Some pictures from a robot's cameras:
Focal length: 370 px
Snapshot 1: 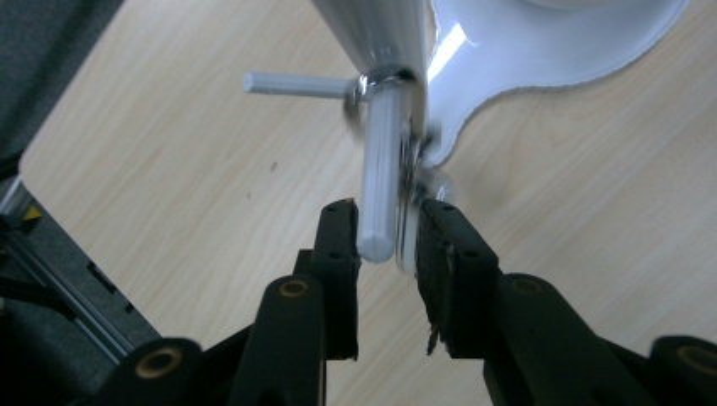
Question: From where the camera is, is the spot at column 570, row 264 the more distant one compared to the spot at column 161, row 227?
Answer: No.

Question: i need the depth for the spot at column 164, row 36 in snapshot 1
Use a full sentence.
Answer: The estimated depth of the spot at column 164, row 36 in snapshot 1 from the camera is 31.6 centimeters.

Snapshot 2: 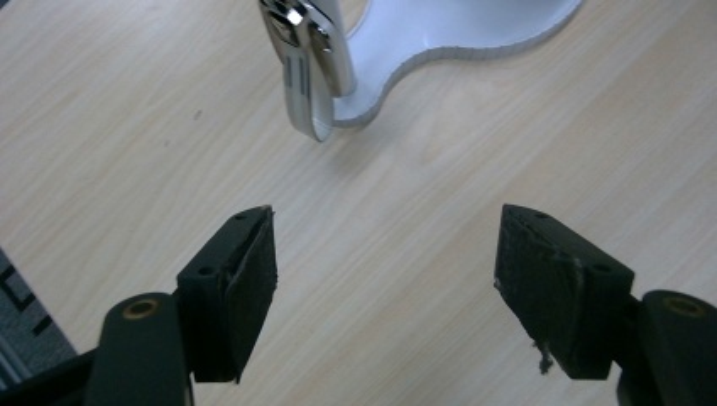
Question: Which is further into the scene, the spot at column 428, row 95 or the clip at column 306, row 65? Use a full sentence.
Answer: Comparing the clip at column 306, row 65 and the spot at column 428, row 95, the more distant object is the spot at column 428, row 95.

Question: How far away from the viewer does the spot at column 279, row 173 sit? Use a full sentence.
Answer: The spot at column 279, row 173 appears at a camera distance of 27.3 centimeters.

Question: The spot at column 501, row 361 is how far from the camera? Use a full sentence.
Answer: The photo places the spot at column 501, row 361 at a depth of 24.1 centimeters.

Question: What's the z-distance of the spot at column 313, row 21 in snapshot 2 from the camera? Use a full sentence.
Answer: From the lens, the spot at column 313, row 21 in snapshot 2 is about 16.9 centimeters away.

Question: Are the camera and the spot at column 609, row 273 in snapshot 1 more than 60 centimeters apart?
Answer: No.

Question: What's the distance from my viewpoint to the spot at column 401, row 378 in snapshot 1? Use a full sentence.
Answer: The range from the camera to the spot at column 401, row 378 in snapshot 1 is 29.2 centimeters.

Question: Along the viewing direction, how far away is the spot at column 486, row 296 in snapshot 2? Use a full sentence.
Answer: From the lens, the spot at column 486, row 296 in snapshot 2 is about 24.7 centimeters away.

